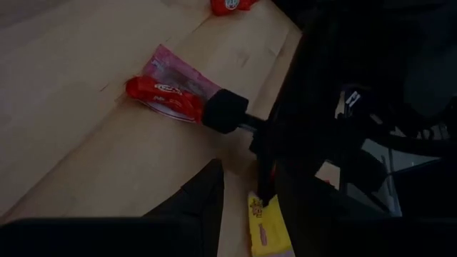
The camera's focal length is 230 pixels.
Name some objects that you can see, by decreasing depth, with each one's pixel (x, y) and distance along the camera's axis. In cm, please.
- pink plastic wrapper: [165, 67]; 28.2 cm
- yellow snack packet: [268, 232]; 26.4 cm
- red candy wrapper: [168, 85]; 26.2 cm

